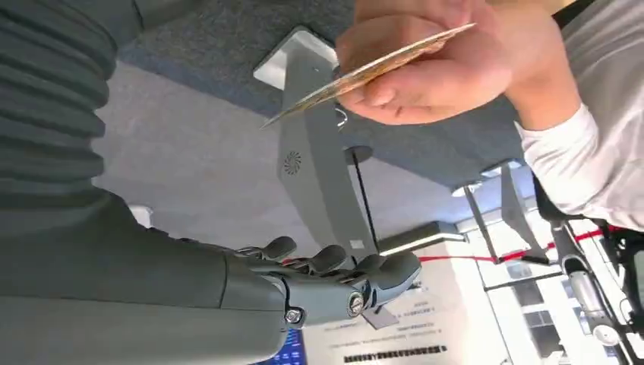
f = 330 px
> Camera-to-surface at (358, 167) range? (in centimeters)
263cm
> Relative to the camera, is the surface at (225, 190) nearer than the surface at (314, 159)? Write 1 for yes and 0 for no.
0
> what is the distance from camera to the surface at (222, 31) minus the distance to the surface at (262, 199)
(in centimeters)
-160cm
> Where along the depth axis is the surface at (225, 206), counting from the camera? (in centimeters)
280cm
